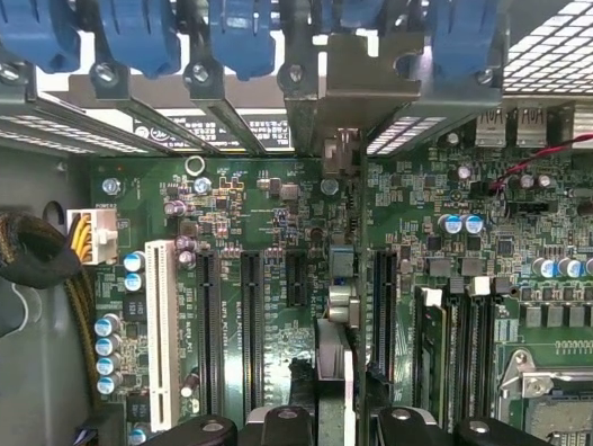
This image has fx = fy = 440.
lens-to-motherboard @ (261, 225) distance: 21cm.
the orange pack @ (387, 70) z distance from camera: Not in view.
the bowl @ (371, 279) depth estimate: No bowl visible.
processor socket visible: Yes.
